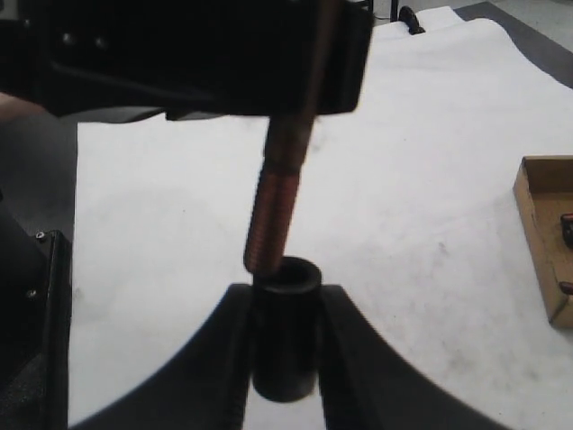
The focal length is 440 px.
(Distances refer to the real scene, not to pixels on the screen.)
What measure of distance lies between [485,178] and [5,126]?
0.631 metres

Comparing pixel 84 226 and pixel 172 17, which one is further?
pixel 84 226

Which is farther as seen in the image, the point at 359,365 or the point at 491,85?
the point at 491,85

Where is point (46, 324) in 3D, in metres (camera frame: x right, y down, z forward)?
(-0.204, 0.092, 0.382)

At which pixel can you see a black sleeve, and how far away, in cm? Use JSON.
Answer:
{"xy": [286, 330], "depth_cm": 10.7}

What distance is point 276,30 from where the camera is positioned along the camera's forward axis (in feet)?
0.263

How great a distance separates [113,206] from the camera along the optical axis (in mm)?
485

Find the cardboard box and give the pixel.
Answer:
[543,233]

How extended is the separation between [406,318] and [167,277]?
0.215m

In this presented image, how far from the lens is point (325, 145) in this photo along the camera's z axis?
0.514m

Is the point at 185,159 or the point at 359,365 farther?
the point at 185,159

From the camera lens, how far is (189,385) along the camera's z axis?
0.236ft

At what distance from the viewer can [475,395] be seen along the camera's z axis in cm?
31.2

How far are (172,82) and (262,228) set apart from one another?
0.128 feet

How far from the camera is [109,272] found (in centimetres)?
42.4

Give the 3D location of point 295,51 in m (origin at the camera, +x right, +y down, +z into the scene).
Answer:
(0.002, -0.030, 0.079)

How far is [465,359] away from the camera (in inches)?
12.99

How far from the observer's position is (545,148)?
467 mm

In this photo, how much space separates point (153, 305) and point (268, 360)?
0.307m
